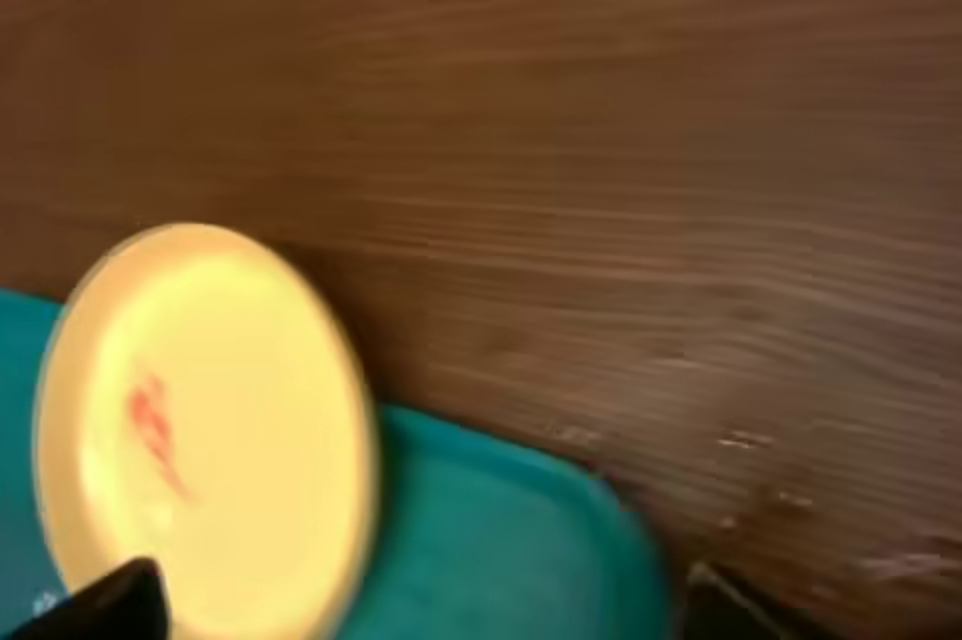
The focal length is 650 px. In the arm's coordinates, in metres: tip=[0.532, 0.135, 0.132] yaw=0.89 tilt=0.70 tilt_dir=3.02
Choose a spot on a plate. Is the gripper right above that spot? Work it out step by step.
Plate: pixel (203, 443)
Where the gripper would land: (585, 519)
Gap right in the image ≈ -0.164 m
Gap up in the image ≈ 0.025 m
Image right, in the arm's axes = (cos(yaw), sin(yaw)) = (cos(0.89), sin(0.89)) = (0.629, 0.777)
Image up, in the arm's axes = (-sin(yaw), cos(yaw)) = (-0.777, 0.629)
Move = gap right × image right + gap up × image up = -0.164 × (0.629, 0.777) + 0.025 × (-0.777, 0.629) = (-0.123, -0.112) m
Goal = tip + move = (0.532, 0.135) + (-0.123, -0.112) = (0.409, 0.023) m
Distance to move = √((-0.123)² + (-0.112)²) = 0.166 m
Lined up (within 0.02 m)? 0.166 ≥ 0.02, so no
